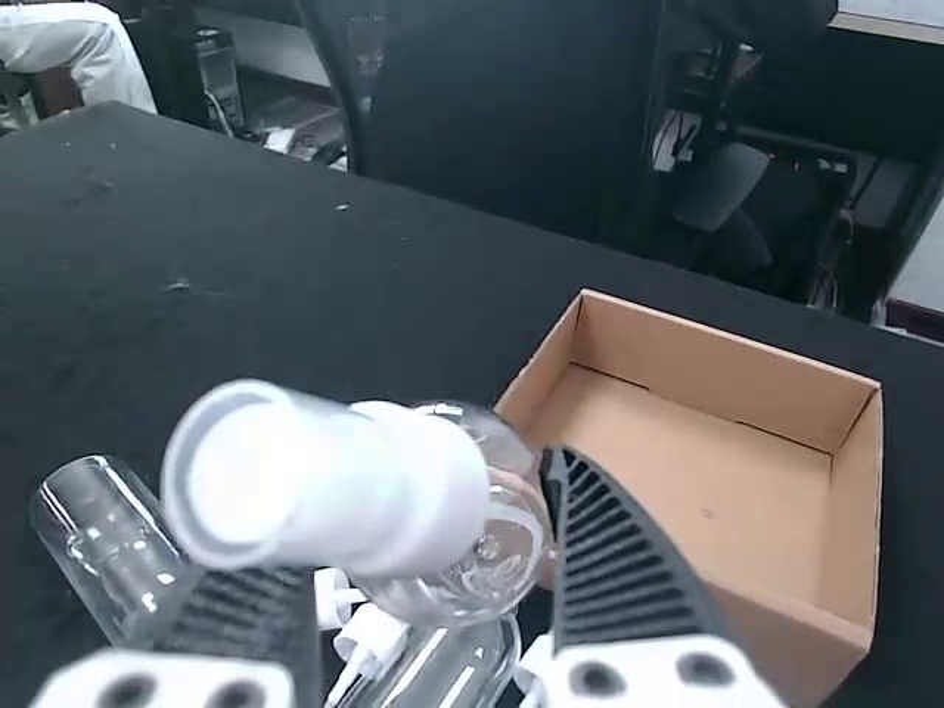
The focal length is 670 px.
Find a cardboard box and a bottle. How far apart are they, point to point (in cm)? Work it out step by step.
Cardboard box: pixel (745, 441), depth ≈ 36.7 cm
Bottle: pixel (421, 502), depth ≈ 9.0 cm
Gap in the image plane ≈ 16.2 cm
Depth gap = 36.7 − 9.0 = 27.7 cm
Total distance = √(gap in the image plane² + depth gap²) = √(16.2² + 27.7²) = 32.1 cm
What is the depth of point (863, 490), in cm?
29.4
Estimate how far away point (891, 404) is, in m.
0.390
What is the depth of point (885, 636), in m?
0.278
